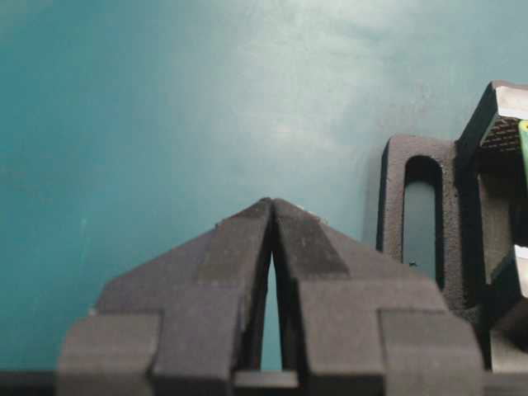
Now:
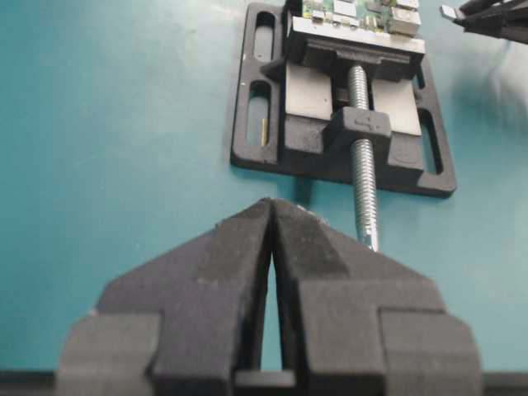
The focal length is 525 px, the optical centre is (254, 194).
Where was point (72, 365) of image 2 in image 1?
on the gripper
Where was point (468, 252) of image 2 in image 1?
out of view
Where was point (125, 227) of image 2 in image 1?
out of view
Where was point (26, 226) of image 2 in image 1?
out of view
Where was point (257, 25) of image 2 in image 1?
[405, 181]
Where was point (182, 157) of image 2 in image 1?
out of view
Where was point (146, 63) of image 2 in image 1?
hidden
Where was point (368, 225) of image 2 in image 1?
out of view
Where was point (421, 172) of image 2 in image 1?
out of view
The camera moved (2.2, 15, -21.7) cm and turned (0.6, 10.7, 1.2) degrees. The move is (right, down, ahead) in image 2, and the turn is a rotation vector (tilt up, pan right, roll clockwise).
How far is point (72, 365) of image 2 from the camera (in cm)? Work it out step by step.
In image 1: it moves with the camera, so can't triangulate
Depth by eye ≈ 7.0 cm
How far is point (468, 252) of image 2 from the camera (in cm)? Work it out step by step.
In image 1: out of view, so can't triangulate
Depth by eye ≈ 36.0 cm
